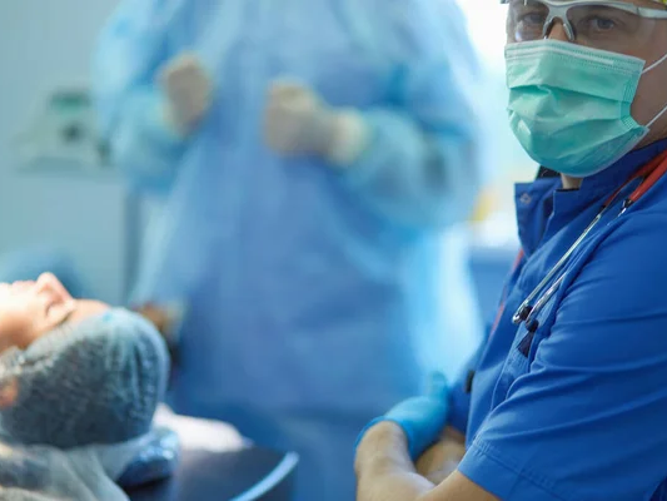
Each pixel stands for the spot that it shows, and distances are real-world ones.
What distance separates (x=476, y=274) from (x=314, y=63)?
1.40m

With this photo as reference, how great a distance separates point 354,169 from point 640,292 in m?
0.94

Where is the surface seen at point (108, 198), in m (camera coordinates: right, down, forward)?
(-0.65, -0.15, 2.50)

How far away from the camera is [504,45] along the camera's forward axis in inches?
37.4

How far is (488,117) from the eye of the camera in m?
1.78

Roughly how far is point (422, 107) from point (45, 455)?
97cm

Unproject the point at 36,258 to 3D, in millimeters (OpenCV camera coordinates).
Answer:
(-661, 18, 1932)

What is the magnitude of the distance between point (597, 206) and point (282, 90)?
836 mm

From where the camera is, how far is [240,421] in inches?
67.9

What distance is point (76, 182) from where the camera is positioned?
96.8 inches

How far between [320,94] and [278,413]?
626 millimetres

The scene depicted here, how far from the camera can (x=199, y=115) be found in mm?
1695

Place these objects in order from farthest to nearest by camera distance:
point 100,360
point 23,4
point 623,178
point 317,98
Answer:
1. point 23,4
2. point 317,98
3. point 100,360
4. point 623,178

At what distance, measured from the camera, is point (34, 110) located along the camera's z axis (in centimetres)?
240

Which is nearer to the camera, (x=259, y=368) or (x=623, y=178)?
(x=623, y=178)

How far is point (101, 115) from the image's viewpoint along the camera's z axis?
73.9 inches

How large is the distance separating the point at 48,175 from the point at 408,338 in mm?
1243

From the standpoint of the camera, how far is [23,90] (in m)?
2.37

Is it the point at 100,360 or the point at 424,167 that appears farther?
the point at 424,167

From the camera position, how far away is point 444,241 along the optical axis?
1870 millimetres

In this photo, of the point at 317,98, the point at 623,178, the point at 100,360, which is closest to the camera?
the point at 623,178

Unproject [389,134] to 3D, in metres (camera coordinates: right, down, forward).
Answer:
(0.11, -0.22, 1.64)

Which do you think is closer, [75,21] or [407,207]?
[407,207]
